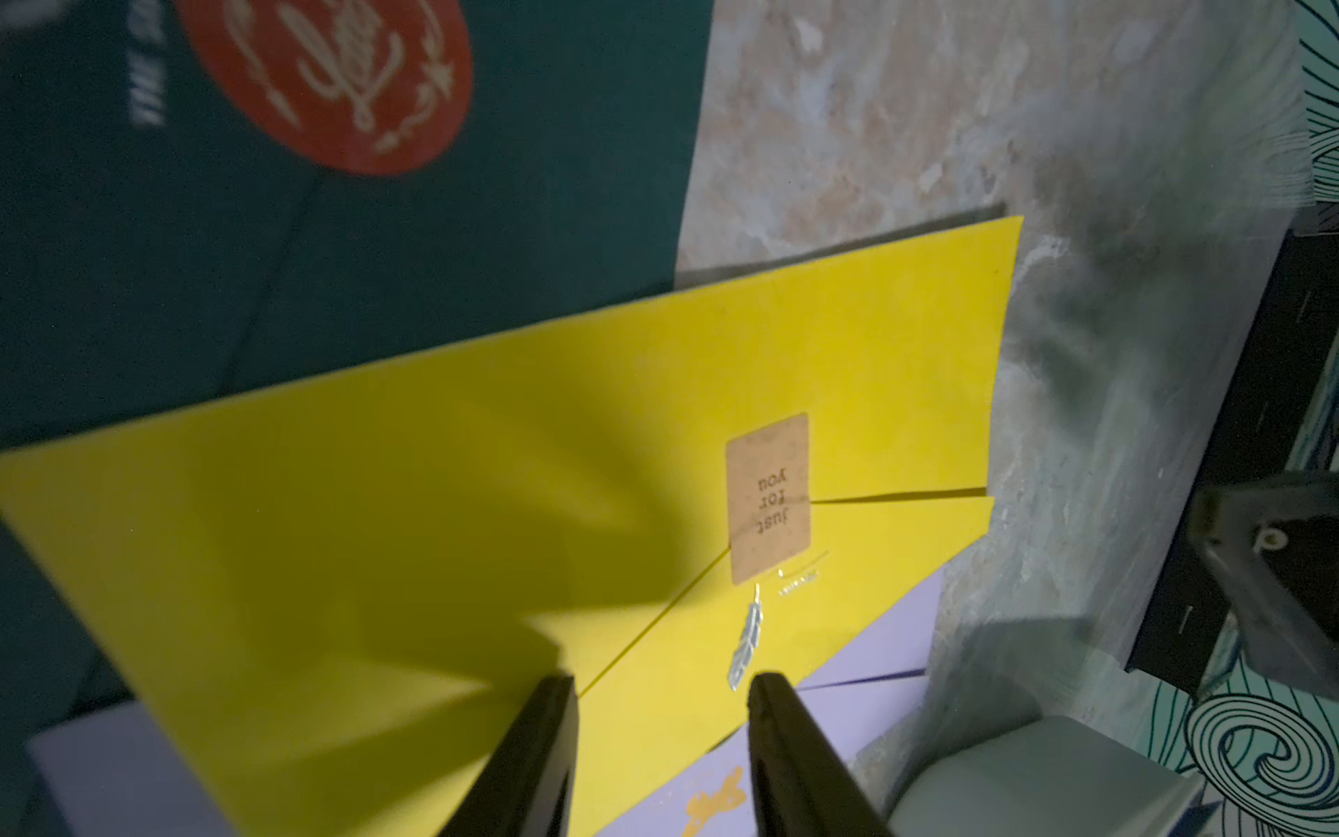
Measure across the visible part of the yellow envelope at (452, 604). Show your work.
True size: about 23.0 cm
Opposite edges: (128, 680), (986, 480)
Size in the image = sqrt((986 - 128)^2 + (680 - 480)^2) = 881 px
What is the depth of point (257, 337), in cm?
6.1
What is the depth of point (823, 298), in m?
0.117
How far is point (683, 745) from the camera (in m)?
0.130
